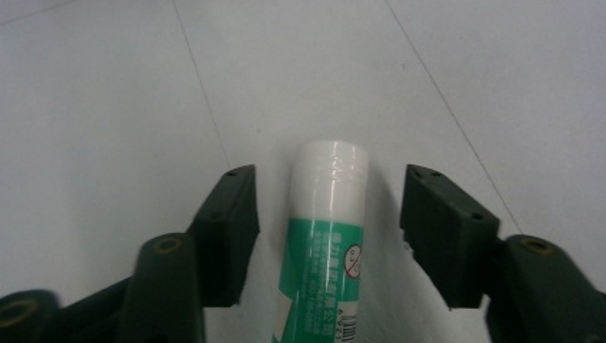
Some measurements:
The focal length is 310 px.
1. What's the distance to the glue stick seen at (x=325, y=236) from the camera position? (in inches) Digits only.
3.5
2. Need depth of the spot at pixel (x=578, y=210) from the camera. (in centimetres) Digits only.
11.4
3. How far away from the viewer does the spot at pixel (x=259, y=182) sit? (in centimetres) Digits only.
12.1
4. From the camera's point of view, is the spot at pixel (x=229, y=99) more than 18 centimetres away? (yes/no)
No.
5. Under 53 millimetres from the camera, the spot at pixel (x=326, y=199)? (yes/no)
No.
